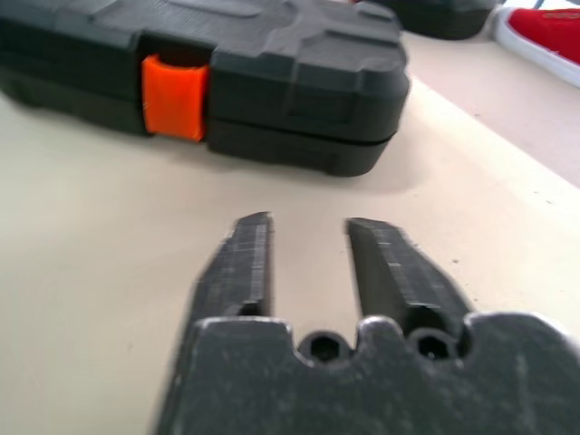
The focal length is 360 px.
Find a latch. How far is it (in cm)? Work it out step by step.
Pixel: (171, 96)
Opposite edges: (169, 135), (175, 66)
Size in the image = sqrt((175 - 169)^2 + (135 - 66)^2) = 69 px
Actual size: about 3.5 cm
Distance = focal length * actual size / size in the image = 360 * 3.5 / 69 = 18.3 cm
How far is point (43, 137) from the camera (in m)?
0.192
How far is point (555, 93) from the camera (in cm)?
37.1
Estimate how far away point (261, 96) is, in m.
0.171
